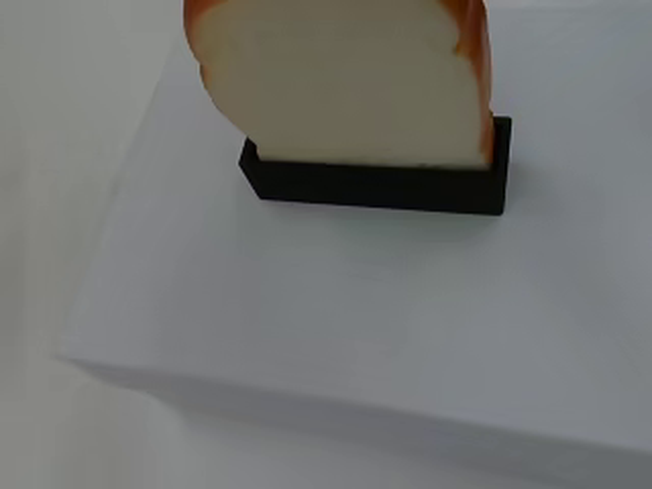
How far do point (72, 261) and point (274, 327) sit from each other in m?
0.237

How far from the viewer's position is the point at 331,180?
28.7cm

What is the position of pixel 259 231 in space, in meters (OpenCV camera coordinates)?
(-0.034, -0.007, 0.307)

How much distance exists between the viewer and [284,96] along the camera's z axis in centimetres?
24.5

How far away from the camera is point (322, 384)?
0.269 metres

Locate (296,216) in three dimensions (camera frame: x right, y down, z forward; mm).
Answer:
(-16, -14, 306)

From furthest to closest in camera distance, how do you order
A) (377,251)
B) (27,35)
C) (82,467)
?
(27,35) > (82,467) > (377,251)

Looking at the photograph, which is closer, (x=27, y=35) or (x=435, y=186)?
(x=435, y=186)

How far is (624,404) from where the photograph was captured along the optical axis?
9.49 inches

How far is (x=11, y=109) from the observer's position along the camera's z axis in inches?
21.40

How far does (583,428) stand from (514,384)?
3.0cm

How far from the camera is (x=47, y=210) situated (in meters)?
0.482

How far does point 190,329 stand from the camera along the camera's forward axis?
292mm

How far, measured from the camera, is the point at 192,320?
294mm

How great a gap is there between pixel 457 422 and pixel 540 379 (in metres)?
0.038

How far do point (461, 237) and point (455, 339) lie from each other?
48 mm

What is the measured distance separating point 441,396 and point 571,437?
51 millimetres

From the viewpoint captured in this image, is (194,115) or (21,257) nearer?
(194,115)

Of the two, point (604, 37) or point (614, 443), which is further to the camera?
point (604, 37)

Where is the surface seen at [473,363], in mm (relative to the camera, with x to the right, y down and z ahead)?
(60, 50, 259)

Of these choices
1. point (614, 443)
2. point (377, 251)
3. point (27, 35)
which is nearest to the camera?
point (614, 443)

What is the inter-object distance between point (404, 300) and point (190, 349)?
10.2 centimetres

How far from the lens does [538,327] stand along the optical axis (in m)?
0.259
